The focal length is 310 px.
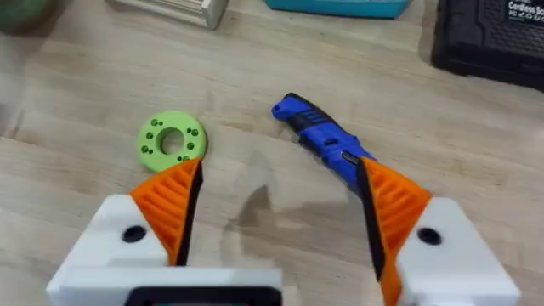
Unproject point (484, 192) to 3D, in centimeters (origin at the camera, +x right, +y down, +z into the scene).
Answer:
(28.6, 6.0, 42.6)

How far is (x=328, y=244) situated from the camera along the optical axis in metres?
0.409

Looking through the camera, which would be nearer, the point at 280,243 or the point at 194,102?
the point at 280,243

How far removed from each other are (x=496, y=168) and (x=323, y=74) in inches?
10.88

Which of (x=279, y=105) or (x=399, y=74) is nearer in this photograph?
(x=279, y=105)

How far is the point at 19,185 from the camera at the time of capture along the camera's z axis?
16.58 inches

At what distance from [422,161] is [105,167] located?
17.30 inches

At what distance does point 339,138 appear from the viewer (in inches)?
15.59

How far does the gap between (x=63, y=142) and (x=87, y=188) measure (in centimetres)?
7.6

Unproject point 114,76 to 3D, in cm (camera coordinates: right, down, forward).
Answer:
(-23.7, -10.7, 45.8)

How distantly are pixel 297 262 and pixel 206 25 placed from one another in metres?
0.365

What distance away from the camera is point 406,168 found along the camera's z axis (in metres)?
0.432

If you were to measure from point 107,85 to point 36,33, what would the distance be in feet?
0.475

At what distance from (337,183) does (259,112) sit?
14.8 centimetres

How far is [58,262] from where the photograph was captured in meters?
0.401

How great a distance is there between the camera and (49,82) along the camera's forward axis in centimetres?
45.4

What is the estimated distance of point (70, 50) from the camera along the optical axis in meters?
0.466

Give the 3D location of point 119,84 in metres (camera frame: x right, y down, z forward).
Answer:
(-0.229, -0.094, 0.455)

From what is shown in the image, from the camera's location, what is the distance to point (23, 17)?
1.437ft

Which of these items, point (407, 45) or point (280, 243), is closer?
point (280, 243)

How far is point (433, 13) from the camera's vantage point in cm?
48.5
